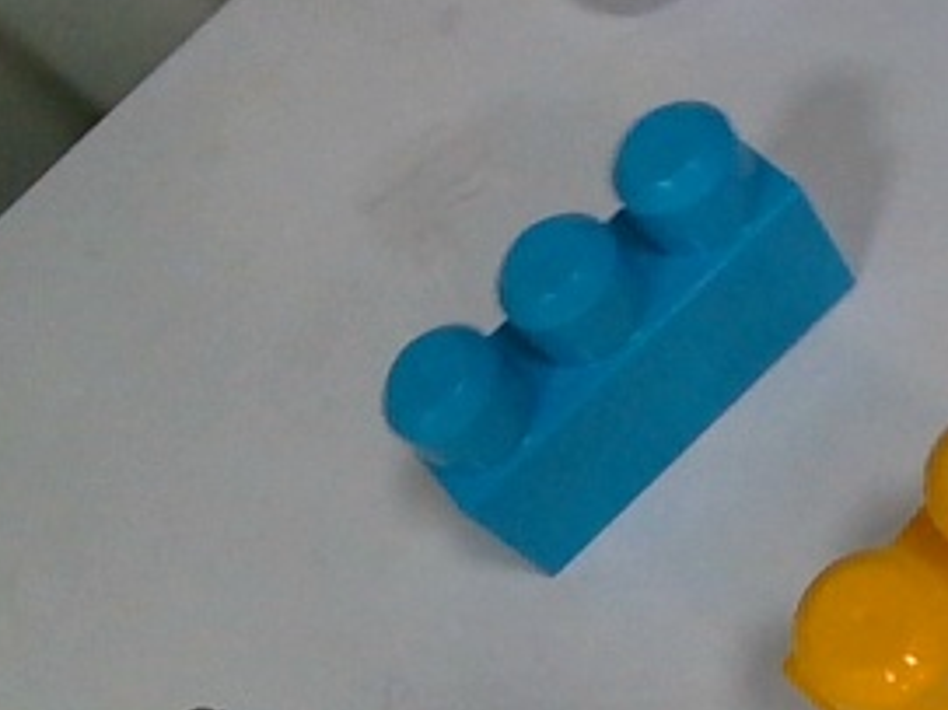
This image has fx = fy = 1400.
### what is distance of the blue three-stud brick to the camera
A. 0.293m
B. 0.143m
A

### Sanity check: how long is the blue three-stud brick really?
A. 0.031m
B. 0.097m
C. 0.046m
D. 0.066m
B

